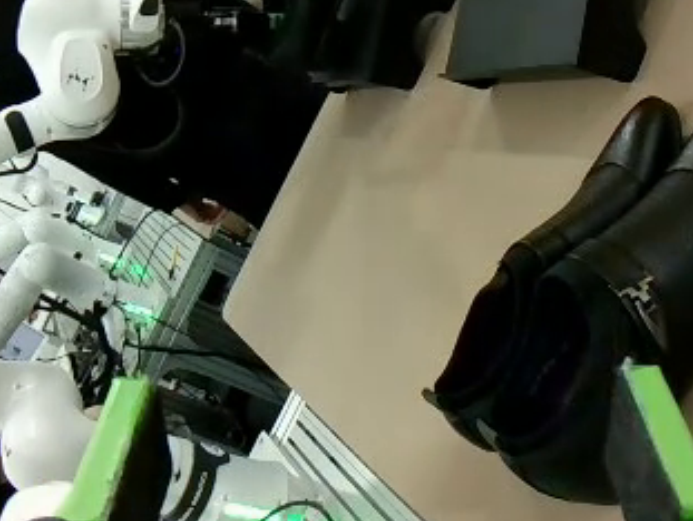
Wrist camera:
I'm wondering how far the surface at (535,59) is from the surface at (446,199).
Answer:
A string stretched from the surface at (446,199) to the surface at (535,59) would measure 0.201 metres.
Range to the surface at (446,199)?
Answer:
From where the picture was taken, the surface at (446,199) is about 0.808 metres away.
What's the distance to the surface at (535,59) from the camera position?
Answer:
From the viewpoint of this photo, the surface at (535,59) is 0.648 metres away.
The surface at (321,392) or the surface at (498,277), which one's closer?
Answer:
Of the surface at (498,277) and the surface at (321,392), the one in front from the camera's view is the surface at (498,277).
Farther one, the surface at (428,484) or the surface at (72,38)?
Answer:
Comparing the surface at (72,38) and the surface at (428,484), the more distant object is the surface at (72,38).
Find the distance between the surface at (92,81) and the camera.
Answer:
From the viewpoint of this photo, the surface at (92,81) is 0.904 metres away.
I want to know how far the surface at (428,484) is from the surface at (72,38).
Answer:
The distance separating the surface at (428,484) and the surface at (72,38) is roughly 0.633 metres.
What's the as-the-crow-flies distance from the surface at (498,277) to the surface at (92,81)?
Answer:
The estimated distance from the surface at (92,81) to the surface at (498,277) is 0.593 metres.
